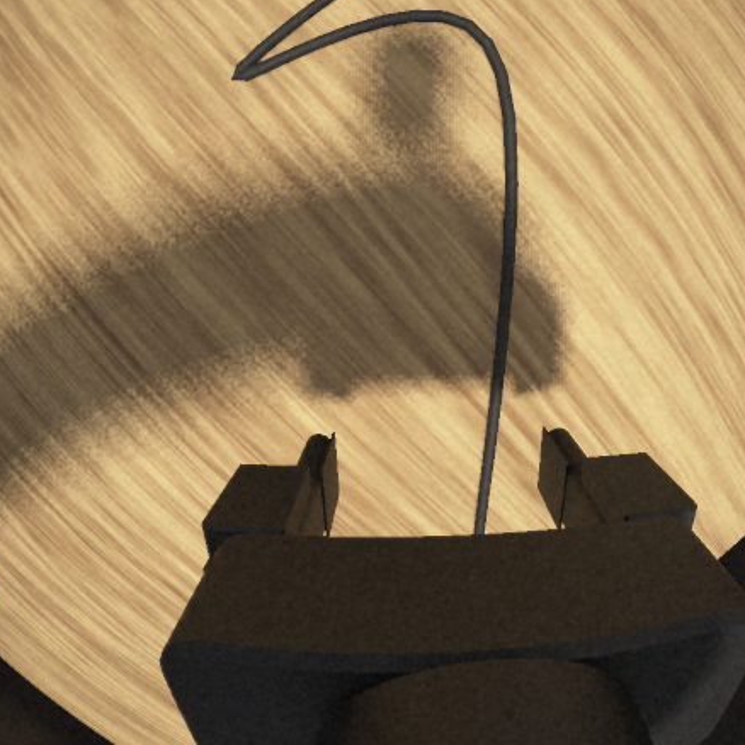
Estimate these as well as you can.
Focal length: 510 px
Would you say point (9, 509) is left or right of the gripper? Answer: left
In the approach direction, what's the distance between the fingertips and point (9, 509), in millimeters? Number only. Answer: 60
